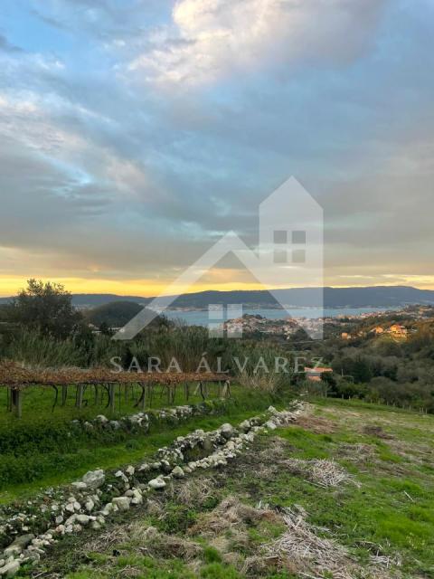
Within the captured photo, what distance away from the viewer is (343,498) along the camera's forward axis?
5742 mm

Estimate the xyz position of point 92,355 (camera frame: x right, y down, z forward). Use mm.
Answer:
(-4908, 2588, 16266)

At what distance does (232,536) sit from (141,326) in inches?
690

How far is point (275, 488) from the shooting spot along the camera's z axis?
5949mm

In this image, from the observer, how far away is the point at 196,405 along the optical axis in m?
10.7

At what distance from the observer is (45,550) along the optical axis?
3967 mm

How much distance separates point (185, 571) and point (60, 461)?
11.2 ft

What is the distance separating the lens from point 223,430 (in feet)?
29.3

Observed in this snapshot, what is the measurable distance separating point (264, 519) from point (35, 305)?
17994 mm

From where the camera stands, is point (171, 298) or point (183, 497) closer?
point (183, 497)

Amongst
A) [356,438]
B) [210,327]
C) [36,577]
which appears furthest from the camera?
[210,327]

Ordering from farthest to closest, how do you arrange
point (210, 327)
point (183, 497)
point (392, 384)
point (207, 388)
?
point (392, 384) → point (210, 327) → point (207, 388) → point (183, 497)

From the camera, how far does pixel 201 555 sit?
12.9ft

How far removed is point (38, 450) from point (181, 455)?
2.32 meters

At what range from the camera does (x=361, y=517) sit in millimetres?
5094

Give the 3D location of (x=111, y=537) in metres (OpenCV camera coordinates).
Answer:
(-1.07, 2.53, 4.20)

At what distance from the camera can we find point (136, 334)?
19750 millimetres

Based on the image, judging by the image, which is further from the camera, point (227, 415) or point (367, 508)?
point (227, 415)

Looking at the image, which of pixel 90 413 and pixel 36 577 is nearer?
pixel 36 577

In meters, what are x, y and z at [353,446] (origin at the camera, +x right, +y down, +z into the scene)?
(3.00, 3.43, 9.02)

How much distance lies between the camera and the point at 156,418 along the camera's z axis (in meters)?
8.91

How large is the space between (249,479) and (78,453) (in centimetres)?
276

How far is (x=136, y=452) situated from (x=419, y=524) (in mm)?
4454
